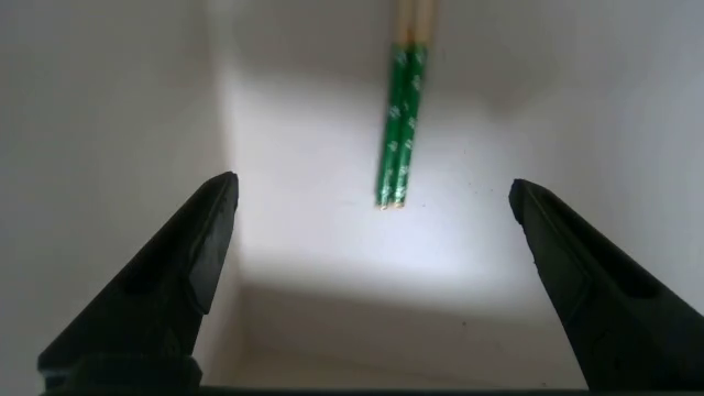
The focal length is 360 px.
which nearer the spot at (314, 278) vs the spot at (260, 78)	the spot at (260, 78)
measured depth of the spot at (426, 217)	7.6 inches
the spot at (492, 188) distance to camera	7.1 inches
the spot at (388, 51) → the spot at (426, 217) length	3.4 inches
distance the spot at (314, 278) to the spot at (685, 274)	7.8 inches
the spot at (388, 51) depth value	6.3 inches
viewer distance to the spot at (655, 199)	6.7 inches
